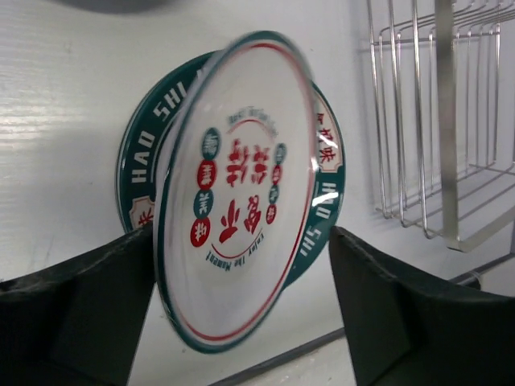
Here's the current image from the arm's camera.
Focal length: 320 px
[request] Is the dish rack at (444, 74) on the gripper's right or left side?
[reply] right
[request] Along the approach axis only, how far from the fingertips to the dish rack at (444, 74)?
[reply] 159 millimeters
